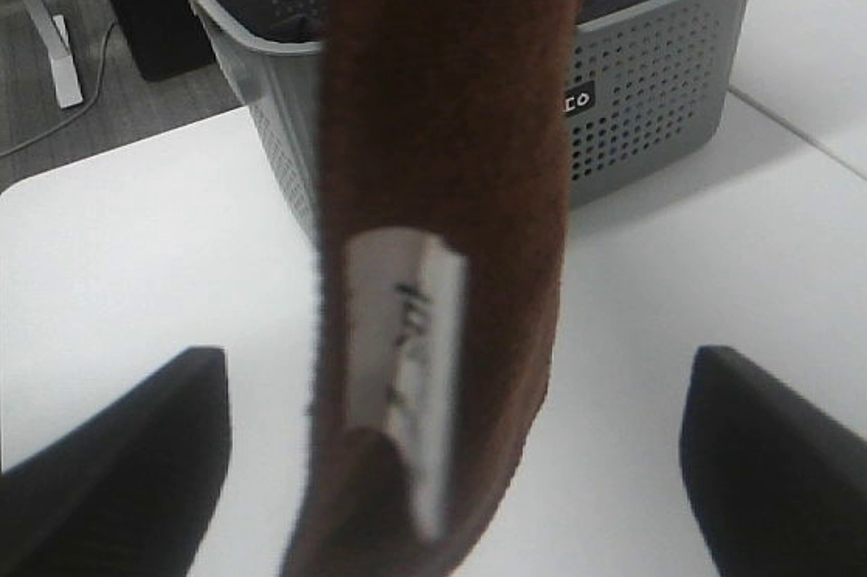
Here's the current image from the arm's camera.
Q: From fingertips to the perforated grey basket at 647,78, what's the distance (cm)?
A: That's about 37.4 cm.
